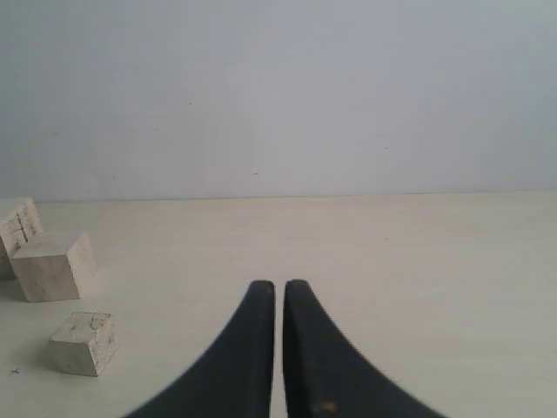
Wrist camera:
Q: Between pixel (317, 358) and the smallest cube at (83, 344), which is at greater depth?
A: the smallest cube at (83, 344)
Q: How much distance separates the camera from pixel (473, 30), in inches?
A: 22.4in
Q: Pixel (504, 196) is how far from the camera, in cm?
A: 65.9cm
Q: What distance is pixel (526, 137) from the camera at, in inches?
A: 24.9in
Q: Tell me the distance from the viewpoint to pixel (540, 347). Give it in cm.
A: 38.7cm
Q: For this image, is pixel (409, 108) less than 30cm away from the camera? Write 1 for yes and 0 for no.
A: 0
